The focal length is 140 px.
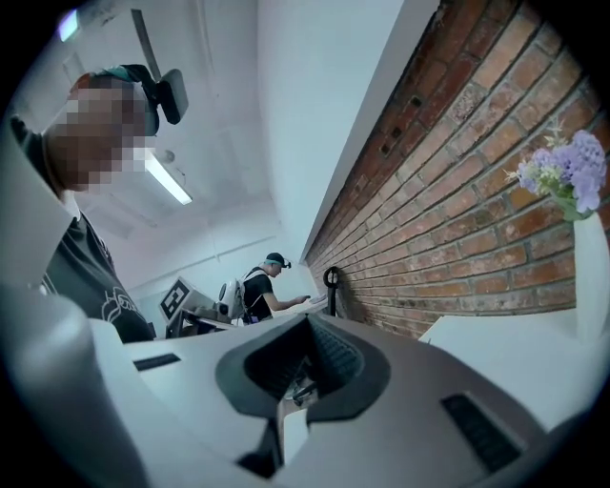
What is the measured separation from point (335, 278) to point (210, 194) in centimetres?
279.1

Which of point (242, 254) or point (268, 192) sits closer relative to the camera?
point (242, 254)

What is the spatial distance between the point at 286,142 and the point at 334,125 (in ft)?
2.259

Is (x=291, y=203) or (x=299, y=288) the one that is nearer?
(x=291, y=203)

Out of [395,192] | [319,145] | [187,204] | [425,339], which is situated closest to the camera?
[425,339]

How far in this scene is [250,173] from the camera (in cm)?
240.5

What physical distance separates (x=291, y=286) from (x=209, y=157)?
2.547m

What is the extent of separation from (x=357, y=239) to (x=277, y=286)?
206.8 centimetres

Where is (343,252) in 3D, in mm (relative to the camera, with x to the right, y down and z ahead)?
(275, 58, 1064)

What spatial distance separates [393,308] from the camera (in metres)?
0.670

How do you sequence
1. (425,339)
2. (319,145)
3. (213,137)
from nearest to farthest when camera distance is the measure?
(425,339) → (319,145) → (213,137)

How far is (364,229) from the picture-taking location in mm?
732

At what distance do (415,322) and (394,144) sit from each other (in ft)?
2.458

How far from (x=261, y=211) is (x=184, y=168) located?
167.8 cm

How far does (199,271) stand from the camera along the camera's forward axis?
2.448 m

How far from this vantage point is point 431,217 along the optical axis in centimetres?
36.6

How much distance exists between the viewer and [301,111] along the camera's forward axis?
1.901 ft

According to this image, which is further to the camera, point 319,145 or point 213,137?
point 213,137

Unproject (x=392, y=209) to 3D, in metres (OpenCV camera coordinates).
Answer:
(0.336, -0.139, 0.512)

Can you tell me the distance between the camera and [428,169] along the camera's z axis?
319mm

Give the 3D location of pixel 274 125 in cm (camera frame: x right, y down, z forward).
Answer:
(-30.3, -109.4, 108.2)

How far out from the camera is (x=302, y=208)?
116.2cm

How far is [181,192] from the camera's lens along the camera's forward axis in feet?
5.600
